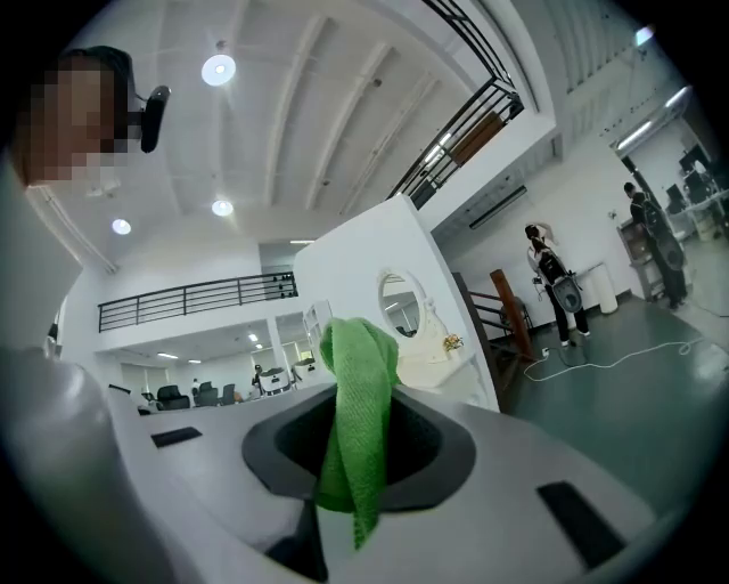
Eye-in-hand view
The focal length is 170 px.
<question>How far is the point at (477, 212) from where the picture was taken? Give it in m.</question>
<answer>2.683m</answer>
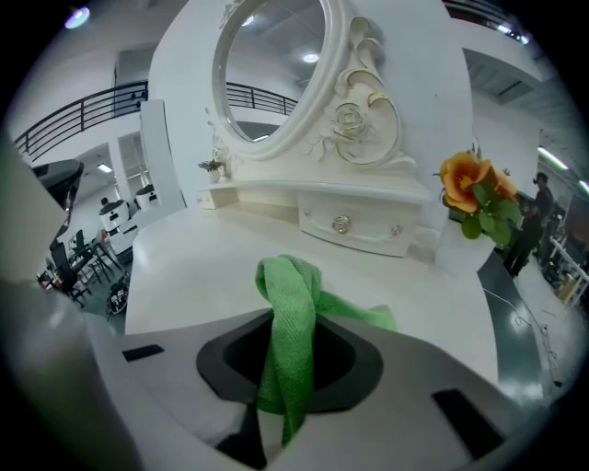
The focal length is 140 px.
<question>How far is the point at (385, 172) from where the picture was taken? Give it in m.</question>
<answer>0.204m</answer>
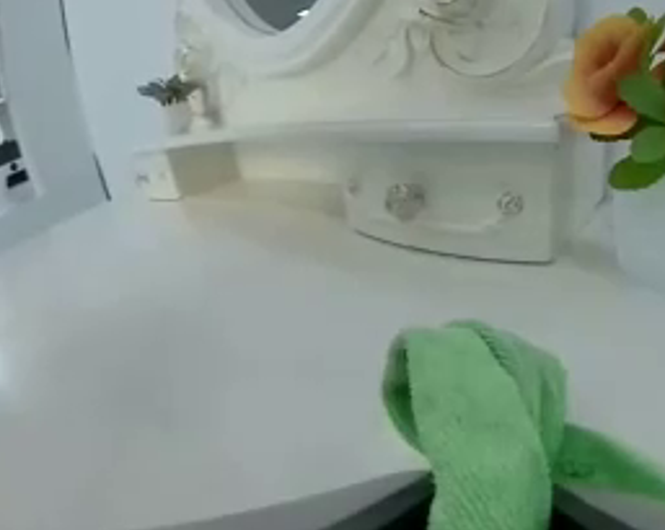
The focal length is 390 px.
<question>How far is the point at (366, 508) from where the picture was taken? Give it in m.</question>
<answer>0.080m</answer>
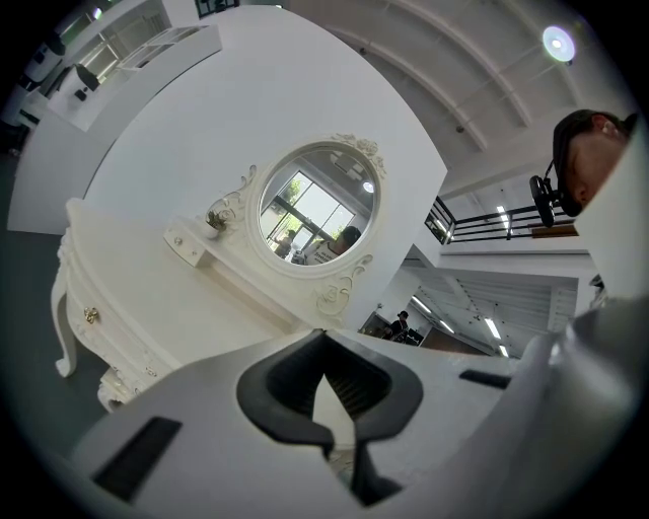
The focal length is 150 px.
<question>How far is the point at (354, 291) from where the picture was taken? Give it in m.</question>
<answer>0.612m</answer>
